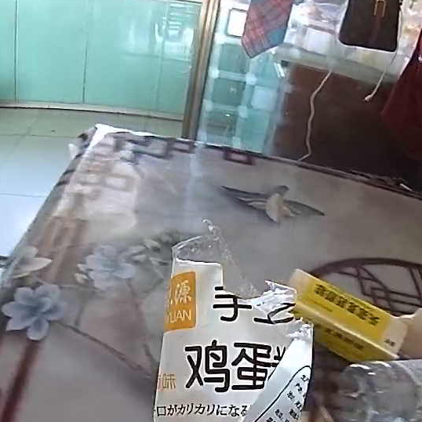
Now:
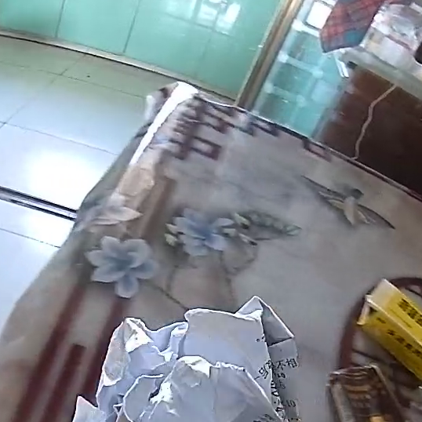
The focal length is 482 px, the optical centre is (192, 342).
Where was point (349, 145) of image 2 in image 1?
[299, 143]
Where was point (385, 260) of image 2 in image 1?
[315, 249]
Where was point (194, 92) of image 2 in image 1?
[113, 131]
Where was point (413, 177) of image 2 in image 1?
[371, 159]
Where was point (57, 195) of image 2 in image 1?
hidden
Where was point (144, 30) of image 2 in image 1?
[98, 74]
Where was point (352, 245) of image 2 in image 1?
[276, 243]
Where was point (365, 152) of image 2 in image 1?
[316, 146]
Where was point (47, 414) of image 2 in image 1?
out of view
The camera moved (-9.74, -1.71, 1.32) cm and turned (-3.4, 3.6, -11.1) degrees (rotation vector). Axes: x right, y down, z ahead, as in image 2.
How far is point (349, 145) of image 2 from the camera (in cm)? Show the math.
In image 1: (299, 143)
Lens distortion: too large to triangulate
Depth ~ 113.3 cm
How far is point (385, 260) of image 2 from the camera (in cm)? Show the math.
In image 1: (315, 249)
Lens distortion: too large to triangulate
Depth ~ 52.1 cm
